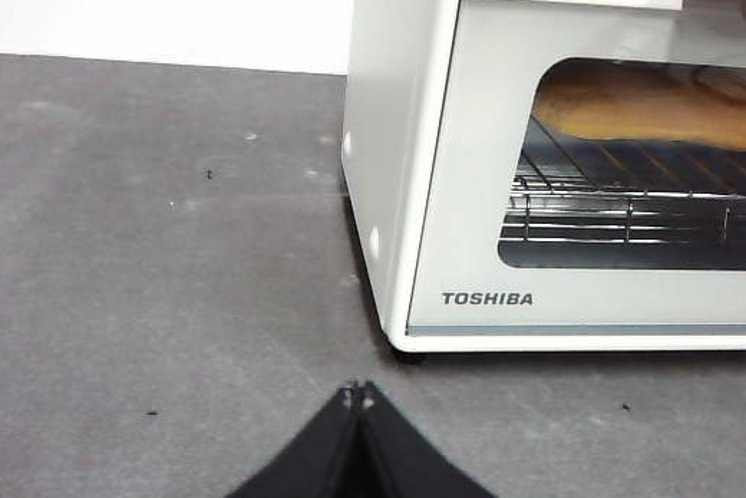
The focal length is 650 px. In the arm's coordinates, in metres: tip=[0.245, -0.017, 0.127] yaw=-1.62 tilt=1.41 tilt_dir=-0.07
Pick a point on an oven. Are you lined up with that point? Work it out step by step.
Oven: pixel (511, 157)
Spot straight below the gripper: below the image
Error right in the image ≈ 0.057 m
Error up in the image ≈ 0.140 m
Image right, in the arm's axes = (cos(yaw), sin(yaw)) = (cos(-1.62), sin(-1.62)) = (-0.049, -0.999)
Image up, in the arm's axes = (-sin(yaw), cos(yaw)) = (0.999, -0.049)
Move = error right × image right + error up × image up = 0.057 × (-0.049, -0.999) + 0.140 × (0.999, -0.049) = (0.137, -0.064) m
Target = tip + move = (0.245, -0.017) + (0.137, -0.064) = (0.382, -0.081) m
Distance to move = √(0.137² + (-0.064)²) = 0.151 m
Lined up (within 0.02 m)? 0.151 ≥ 0.02, so no
